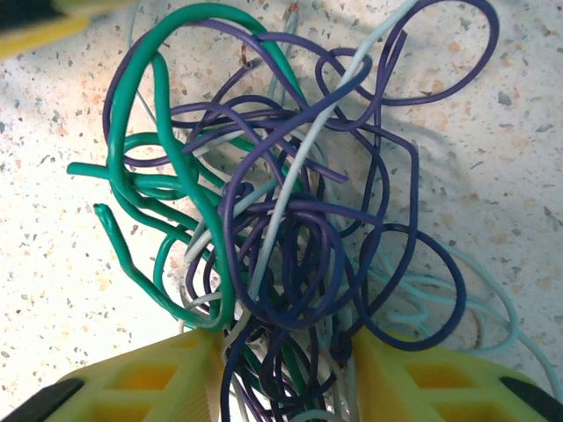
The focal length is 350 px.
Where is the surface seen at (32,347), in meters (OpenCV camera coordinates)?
(-0.100, 0.053, 0.136)

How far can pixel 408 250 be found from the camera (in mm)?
88

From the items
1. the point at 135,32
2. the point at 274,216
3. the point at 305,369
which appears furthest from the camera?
the point at 135,32

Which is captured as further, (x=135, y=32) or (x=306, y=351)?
(x=135, y=32)

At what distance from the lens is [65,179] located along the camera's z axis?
0.424 feet

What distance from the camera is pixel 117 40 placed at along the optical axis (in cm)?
12.1

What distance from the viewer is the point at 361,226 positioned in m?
0.102

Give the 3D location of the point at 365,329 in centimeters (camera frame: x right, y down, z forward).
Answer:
(2.1, 2.9, 8.5)

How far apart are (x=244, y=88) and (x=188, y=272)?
6.1 cm

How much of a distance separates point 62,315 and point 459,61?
0.530ft

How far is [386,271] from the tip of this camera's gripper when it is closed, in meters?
0.035

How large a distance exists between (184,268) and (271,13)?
0.288 feet

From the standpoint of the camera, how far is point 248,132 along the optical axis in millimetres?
85

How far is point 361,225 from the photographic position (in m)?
0.102

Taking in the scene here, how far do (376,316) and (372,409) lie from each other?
0.032 m

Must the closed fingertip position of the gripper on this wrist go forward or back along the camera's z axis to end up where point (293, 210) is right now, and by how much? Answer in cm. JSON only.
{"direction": "back", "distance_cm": 2.0}

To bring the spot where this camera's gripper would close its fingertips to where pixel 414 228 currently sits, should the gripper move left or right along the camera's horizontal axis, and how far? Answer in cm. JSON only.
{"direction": "right", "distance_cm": 3.3}

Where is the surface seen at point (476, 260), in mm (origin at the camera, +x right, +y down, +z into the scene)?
(54, 13, 95)

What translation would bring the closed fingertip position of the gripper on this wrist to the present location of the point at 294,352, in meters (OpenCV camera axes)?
(0.002, 0.003, 0.001)

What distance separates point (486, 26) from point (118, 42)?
118 millimetres

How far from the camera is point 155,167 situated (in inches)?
4.68

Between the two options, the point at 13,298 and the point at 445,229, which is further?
the point at 13,298

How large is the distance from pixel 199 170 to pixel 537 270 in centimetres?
10.0

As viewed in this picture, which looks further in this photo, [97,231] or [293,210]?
[97,231]

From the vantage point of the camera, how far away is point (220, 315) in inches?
3.12

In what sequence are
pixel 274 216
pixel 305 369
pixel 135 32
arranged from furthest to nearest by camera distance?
pixel 135 32 → pixel 305 369 → pixel 274 216

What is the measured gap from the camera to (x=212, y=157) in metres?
0.114
